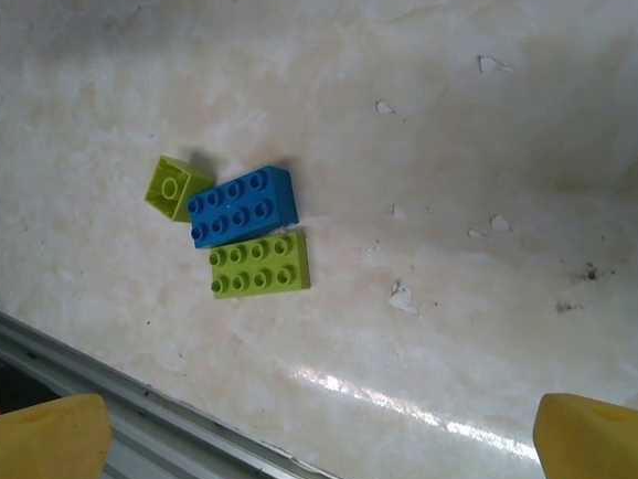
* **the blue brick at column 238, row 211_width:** 3.3 centimeters
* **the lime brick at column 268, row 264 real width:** 3.0 centimeters
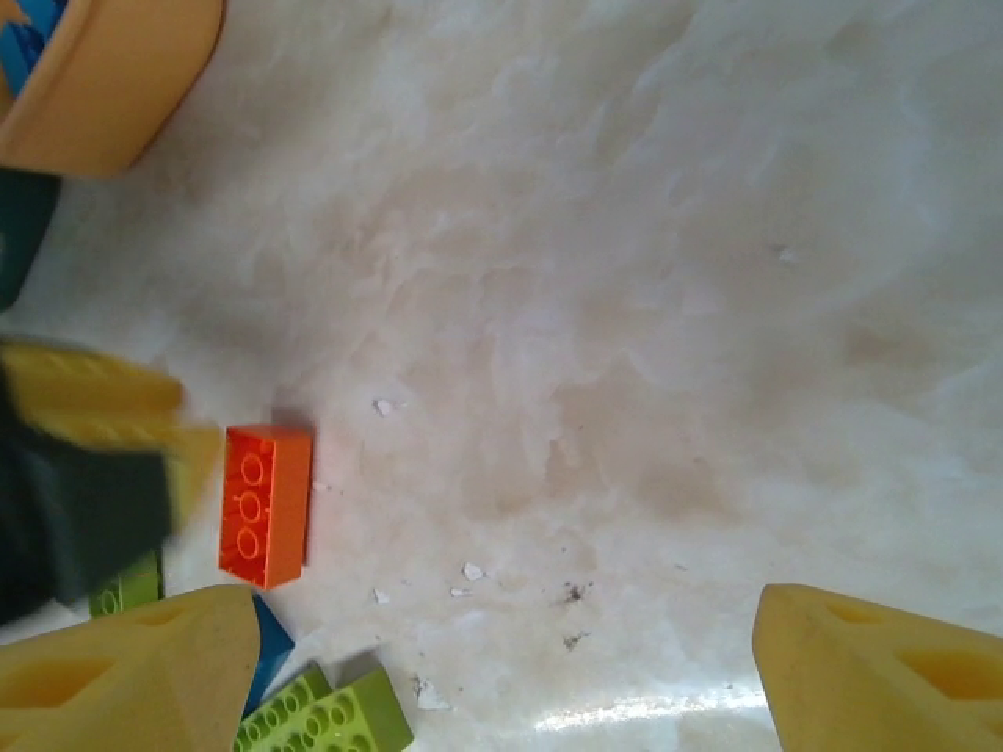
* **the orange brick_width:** 3.7 centimeters
